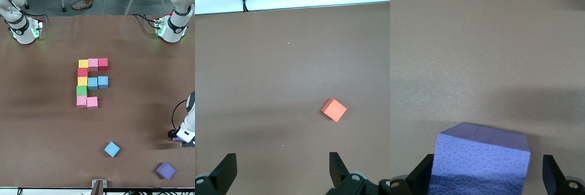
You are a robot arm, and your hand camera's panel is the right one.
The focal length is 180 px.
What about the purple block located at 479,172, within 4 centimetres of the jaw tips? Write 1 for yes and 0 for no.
0
